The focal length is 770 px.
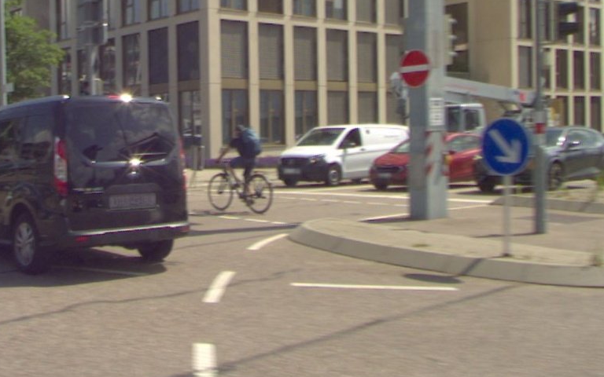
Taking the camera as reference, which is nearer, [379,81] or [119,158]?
[119,158]

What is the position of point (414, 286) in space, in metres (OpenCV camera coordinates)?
(1.08, 0.93, 8.25)

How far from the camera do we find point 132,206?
300 inches

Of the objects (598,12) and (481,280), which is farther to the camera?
(598,12)

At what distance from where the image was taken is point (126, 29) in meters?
44.7

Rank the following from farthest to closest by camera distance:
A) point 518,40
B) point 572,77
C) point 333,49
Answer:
point 572,77 → point 518,40 → point 333,49

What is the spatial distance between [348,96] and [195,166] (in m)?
40.0

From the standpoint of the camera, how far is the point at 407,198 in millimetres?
19175

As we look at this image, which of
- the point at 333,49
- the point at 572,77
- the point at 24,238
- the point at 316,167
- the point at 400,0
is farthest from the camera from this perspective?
the point at 572,77

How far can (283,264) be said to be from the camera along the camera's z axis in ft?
30.6

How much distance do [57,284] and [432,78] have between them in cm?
736

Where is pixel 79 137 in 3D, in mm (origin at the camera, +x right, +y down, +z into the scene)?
(-2141, -472, 7262)

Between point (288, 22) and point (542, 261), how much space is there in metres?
36.2

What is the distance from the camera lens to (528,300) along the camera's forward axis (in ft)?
26.1

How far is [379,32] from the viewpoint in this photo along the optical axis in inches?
1953

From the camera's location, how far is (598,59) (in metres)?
70.6

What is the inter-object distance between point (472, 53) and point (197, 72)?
28.8m

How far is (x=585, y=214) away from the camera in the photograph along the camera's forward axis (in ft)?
49.2

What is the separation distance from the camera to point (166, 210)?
7962mm

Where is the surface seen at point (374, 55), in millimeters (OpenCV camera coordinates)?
(4302, -7938, 49510)

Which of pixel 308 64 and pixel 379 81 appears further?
pixel 379 81

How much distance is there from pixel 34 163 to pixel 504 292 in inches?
192

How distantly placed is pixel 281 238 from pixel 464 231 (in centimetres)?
300
